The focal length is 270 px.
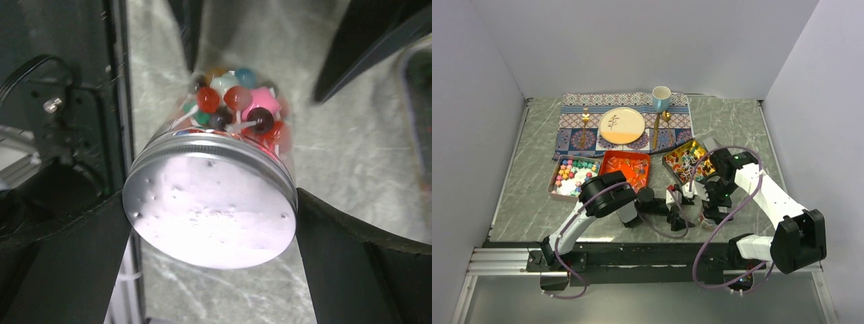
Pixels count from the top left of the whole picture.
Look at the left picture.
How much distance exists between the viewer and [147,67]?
0.668ft

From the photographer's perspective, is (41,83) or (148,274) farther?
(148,274)

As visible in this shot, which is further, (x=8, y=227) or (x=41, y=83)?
(x=41, y=83)

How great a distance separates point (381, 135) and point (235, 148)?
14.8 cm

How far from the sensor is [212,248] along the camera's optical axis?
0.129 meters

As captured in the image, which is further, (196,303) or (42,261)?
(196,303)

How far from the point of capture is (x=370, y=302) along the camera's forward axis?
69mm

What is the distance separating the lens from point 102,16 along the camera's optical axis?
19.0 centimetres

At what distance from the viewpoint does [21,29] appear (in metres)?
0.202

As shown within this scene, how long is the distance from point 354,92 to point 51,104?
0.799 ft

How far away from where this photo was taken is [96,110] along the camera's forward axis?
223 mm

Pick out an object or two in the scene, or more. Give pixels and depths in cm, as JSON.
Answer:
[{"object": "silver screw lid", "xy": [212, 203], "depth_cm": 11.5}]

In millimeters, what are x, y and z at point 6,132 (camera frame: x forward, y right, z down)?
(255, -209, -27)

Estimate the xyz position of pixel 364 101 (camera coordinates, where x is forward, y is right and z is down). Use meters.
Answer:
(0.190, 0.103, -0.043)

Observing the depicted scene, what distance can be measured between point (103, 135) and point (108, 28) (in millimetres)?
89

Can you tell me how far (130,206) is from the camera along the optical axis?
12.5 centimetres

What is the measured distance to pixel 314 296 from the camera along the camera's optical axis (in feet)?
0.362

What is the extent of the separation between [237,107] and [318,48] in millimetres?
81
